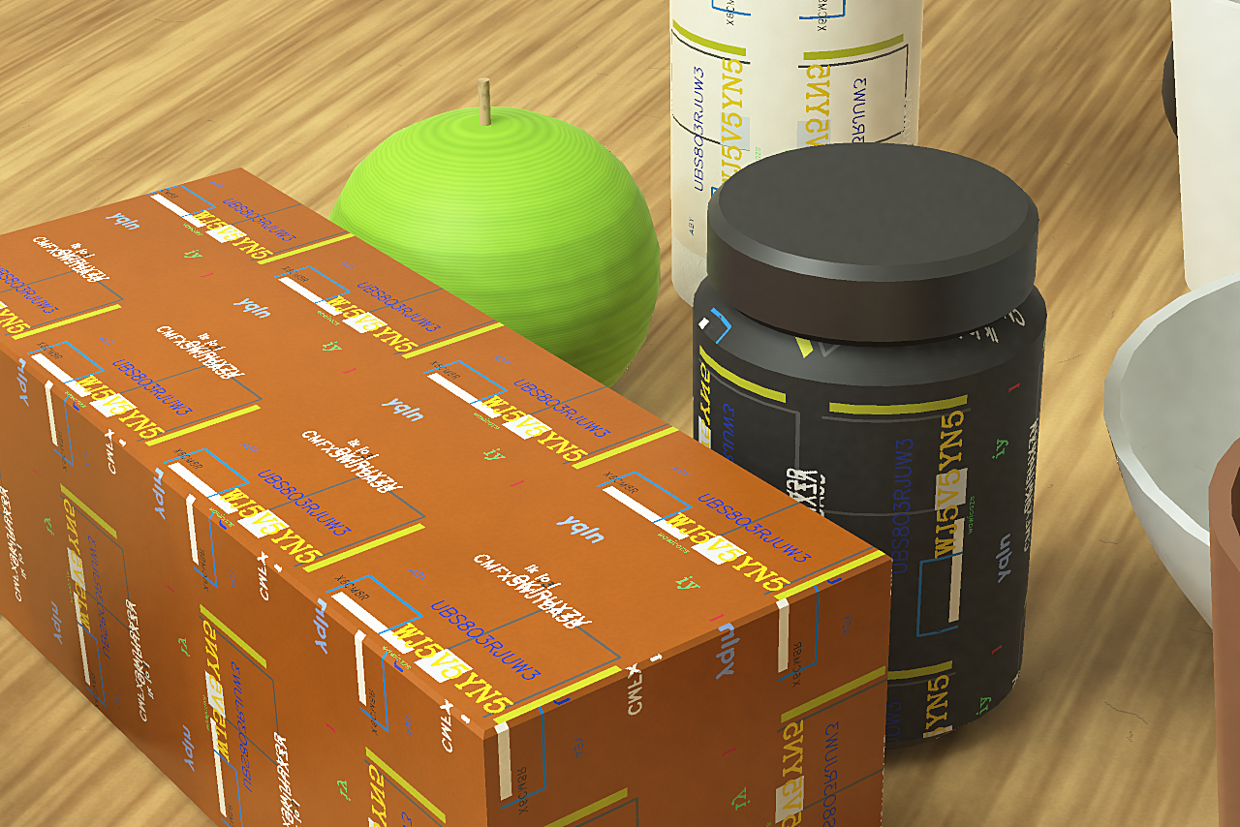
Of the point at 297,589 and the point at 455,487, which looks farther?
the point at 455,487

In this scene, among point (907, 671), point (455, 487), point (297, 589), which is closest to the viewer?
point (297, 589)

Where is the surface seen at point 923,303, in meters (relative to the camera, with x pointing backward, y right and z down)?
(-0.418, 0.050, -0.018)

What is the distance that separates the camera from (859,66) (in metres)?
0.588

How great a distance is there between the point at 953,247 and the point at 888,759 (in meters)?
0.099

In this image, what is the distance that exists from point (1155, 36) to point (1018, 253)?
0.394 m

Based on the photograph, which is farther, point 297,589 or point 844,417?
point 844,417

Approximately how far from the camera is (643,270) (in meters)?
0.552

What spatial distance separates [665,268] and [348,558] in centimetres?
26.7

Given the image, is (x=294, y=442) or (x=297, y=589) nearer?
(x=297, y=589)

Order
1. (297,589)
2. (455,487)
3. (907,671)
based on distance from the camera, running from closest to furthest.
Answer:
(297,589), (455,487), (907,671)

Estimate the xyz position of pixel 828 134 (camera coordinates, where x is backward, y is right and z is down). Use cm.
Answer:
(-59.3, 4.9, -6.5)

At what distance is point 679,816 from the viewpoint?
15.17 inches

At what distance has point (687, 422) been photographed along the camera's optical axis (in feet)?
1.891

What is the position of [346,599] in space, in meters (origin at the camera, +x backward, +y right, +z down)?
(-0.384, -0.041, 0.028)

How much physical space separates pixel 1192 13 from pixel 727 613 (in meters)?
0.271

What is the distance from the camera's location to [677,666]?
0.372 m

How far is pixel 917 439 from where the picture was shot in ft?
1.401

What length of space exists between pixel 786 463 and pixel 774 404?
1.1cm

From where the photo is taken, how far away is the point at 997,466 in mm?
438

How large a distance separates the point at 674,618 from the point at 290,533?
0.066 m

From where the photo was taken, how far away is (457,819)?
14.45 inches

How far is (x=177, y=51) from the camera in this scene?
0.797 meters
